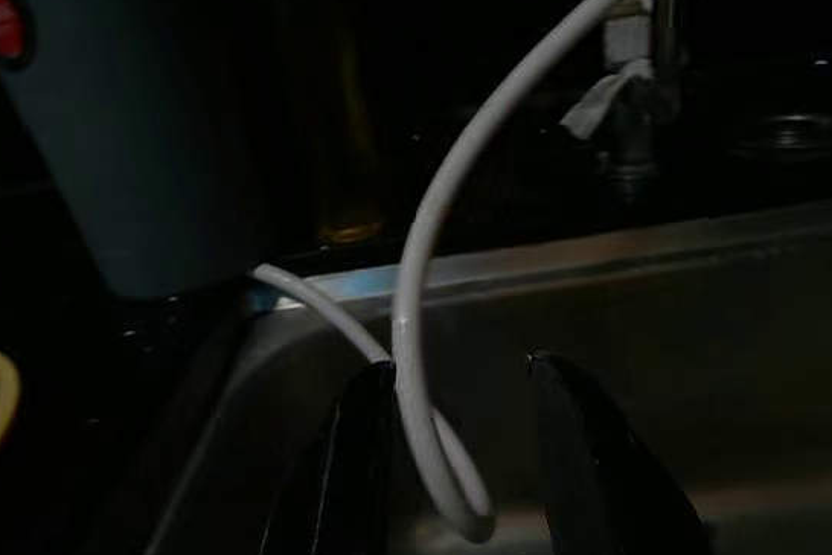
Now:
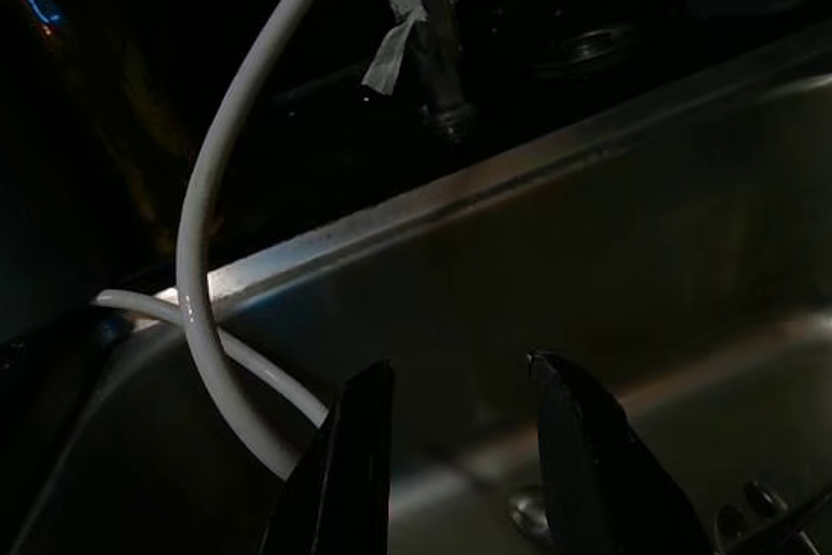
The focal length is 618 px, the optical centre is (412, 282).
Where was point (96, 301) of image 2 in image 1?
[253, 273]
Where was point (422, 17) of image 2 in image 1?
[645, 73]
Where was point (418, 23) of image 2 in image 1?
[636, 78]
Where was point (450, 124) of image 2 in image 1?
[628, 178]
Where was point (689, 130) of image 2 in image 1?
out of view
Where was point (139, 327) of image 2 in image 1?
[282, 305]
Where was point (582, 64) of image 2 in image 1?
[781, 152]
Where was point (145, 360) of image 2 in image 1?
[289, 342]
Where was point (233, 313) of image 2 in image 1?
[376, 316]
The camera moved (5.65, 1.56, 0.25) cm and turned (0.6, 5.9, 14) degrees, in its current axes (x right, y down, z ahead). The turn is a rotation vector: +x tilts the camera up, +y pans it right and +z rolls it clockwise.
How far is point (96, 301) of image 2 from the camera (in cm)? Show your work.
Match in image 1: (253, 273)
Lens distortion: small
Corrected for the turn = (253, 273) rotated by (-0.6, -5.9, -14) degrees = (187, 327)
Disparity in x = 187 - 96 = 91 px
Pixels from centre = 187 - 412 = -225 px
Depth = (focal length × move right - pixels from centre × move ahead) / disparity = (618 × 5.65 - (-225) × 0.25) / 91 = (3491.7 - (-56.25)) / 91 = 3547.95 / 91 = 39.0 cm
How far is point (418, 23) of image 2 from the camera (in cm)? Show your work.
Match in image 1: (636, 78)
Lens distortion: small
Corrected for the turn = (636, 78) rotated by (-0.6, -5.9, -14) degrees = (514, 51)
Disparity in x = 514 - 418 = 96 px
Pixels from centre = 514 - 412 = 102 px
Depth = (focal length × move right - pixels from centre × move ahead) / disparity = (618 × 5.65 - 102 × 0.25) / 96 = (3491.7 - 25.5) / 96 = 3466.2 / 96 = 36.1 cm
